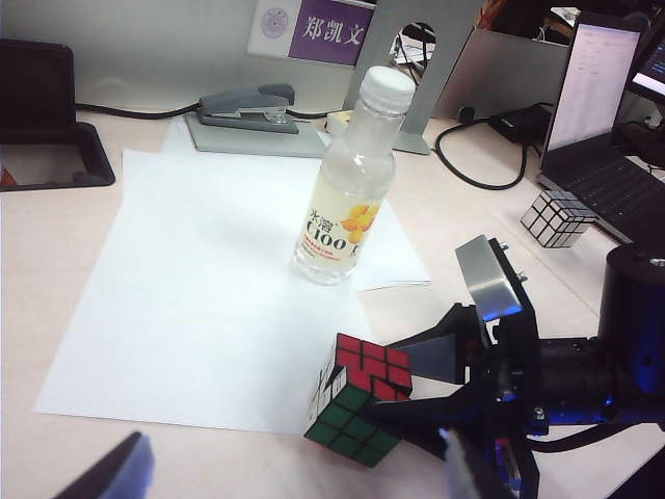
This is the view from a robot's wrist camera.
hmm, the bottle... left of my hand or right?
Right, I think.
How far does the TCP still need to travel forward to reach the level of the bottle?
30.5 centimetres or so.
